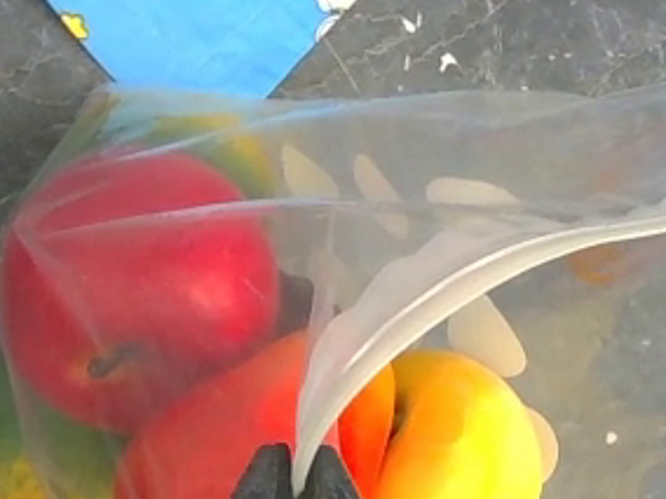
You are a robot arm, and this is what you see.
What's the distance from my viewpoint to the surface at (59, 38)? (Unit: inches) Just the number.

14

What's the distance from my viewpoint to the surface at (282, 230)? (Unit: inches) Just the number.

10

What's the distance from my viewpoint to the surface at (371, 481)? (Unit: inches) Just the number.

9

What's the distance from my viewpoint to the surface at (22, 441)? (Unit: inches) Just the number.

10

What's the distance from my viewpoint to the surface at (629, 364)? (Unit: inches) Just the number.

19

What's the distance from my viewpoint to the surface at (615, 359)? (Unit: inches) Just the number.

18

